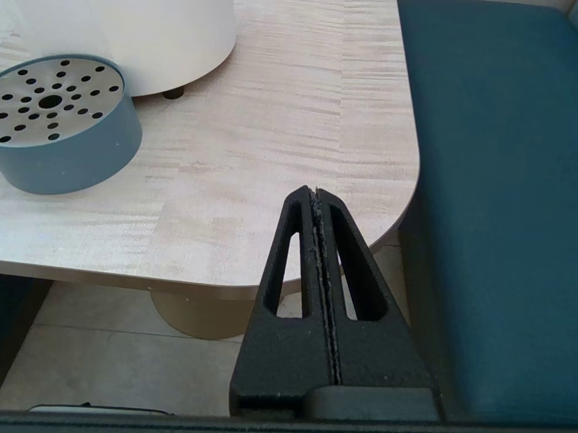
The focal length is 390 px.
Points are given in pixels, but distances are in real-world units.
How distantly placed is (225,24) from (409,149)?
8.43 inches

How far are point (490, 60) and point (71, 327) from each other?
1284 millimetres

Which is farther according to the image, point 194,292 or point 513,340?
point 513,340

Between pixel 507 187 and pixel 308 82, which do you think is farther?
pixel 507 187

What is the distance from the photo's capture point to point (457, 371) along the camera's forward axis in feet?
1.810

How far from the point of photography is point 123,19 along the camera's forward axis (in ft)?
1.002

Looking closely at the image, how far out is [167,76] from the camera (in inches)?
13.89

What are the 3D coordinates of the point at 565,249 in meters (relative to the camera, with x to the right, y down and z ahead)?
(0.452, 0.055, 0.646)

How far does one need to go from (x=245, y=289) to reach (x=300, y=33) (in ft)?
1.101

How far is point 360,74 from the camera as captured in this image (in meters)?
0.414

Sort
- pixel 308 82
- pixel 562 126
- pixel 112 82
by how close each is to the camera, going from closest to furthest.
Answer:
pixel 112 82
pixel 308 82
pixel 562 126

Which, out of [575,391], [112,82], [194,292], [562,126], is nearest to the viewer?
[194,292]

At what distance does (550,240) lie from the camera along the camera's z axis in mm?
658

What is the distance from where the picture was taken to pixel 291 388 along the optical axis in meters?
0.067

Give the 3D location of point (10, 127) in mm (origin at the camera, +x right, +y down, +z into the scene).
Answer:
(-206, -66, 279)

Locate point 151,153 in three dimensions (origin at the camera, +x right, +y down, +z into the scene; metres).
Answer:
(-0.119, -0.054, 0.332)

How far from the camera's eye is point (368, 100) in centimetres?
38.6

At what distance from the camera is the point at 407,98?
390mm

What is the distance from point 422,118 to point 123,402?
94.6cm

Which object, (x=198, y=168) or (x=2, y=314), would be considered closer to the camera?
(x=198, y=168)

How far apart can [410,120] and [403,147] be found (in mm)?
39

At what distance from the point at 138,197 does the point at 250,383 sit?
0.264 m

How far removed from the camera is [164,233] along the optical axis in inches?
11.13
